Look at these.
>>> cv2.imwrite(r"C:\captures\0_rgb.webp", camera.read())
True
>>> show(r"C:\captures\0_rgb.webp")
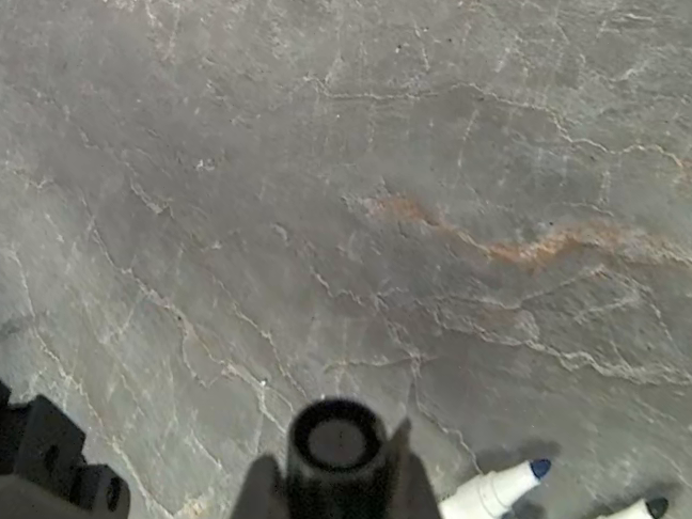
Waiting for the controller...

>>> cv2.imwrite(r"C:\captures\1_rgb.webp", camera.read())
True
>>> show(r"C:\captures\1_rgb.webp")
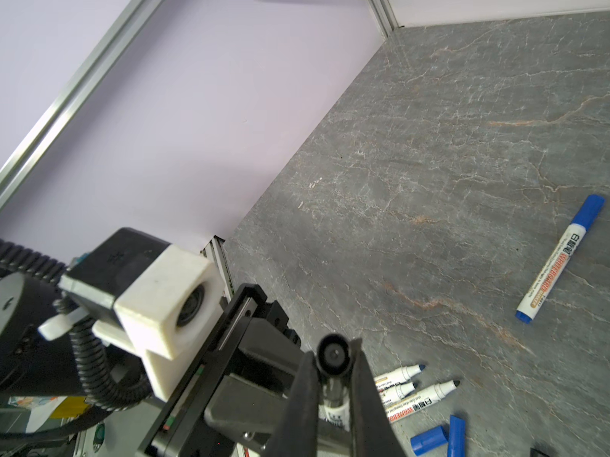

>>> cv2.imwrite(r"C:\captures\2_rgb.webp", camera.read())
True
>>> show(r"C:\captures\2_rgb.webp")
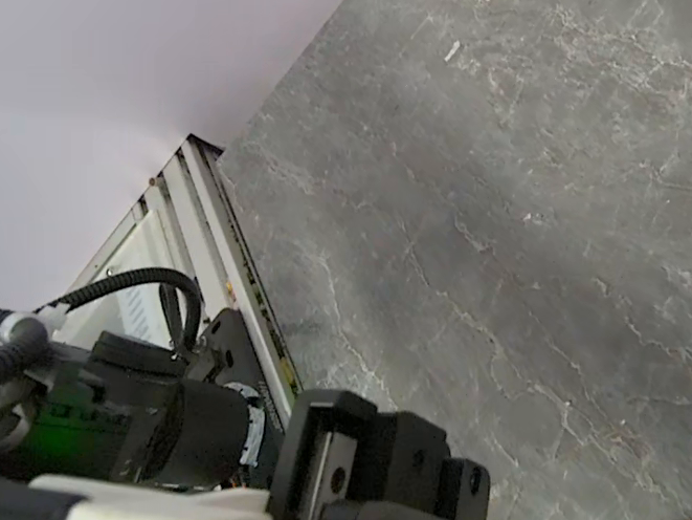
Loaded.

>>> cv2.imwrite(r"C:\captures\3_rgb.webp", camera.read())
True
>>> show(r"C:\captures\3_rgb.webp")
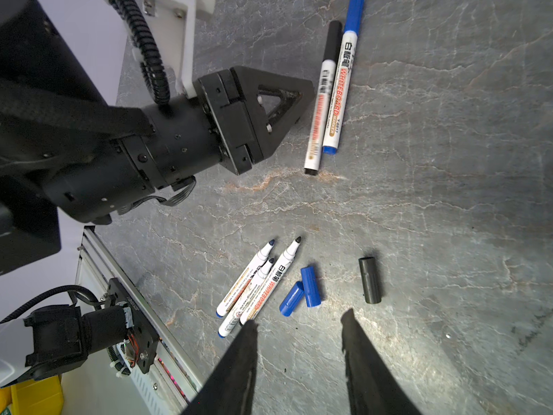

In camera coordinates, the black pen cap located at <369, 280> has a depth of 18.6 cm.
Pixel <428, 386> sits 16.9 cm from the camera.
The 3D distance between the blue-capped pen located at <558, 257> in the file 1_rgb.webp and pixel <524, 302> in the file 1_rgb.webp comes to 5.2 cm.
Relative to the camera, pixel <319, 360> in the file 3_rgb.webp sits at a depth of 22.8 cm.
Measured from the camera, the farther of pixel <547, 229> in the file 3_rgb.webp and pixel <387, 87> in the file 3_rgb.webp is pixel <387, 87> in the file 3_rgb.webp.
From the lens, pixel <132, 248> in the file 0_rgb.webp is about 40.4 cm away.
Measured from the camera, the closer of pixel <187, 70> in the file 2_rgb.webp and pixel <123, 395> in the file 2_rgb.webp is pixel <123, 395> in the file 2_rgb.webp.
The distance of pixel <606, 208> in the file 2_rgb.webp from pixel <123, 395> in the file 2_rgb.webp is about 24.9 cm.
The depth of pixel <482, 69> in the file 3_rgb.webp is 14.8 cm.
